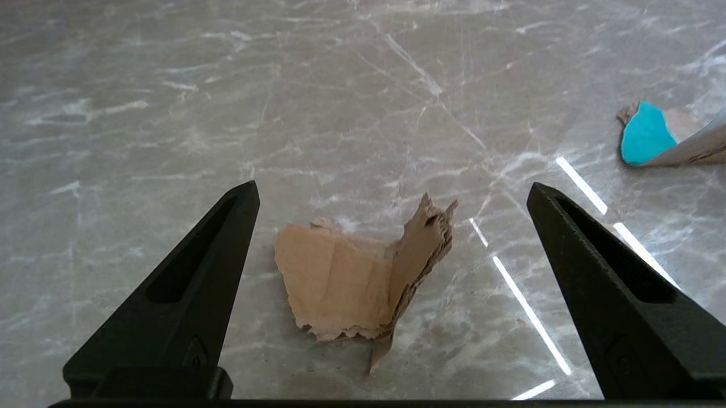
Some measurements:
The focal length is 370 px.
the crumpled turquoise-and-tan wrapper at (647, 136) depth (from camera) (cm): 23.2
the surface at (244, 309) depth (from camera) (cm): 17.3
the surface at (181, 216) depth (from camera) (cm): 20.3
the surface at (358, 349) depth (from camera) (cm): 16.4
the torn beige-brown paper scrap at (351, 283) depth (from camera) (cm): 17.6
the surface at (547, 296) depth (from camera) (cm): 17.8
